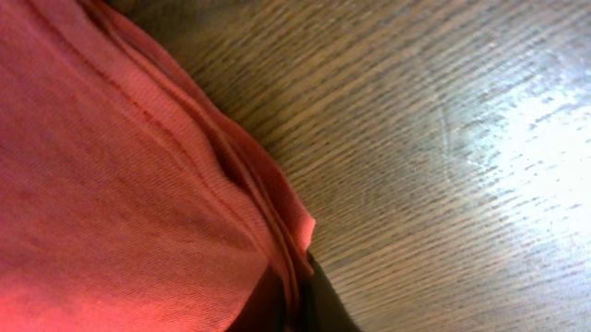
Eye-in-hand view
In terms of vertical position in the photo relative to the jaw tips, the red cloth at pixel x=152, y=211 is further up.
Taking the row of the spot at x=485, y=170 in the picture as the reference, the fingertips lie below it.
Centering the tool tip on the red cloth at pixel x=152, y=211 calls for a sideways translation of 4.1 cm left.
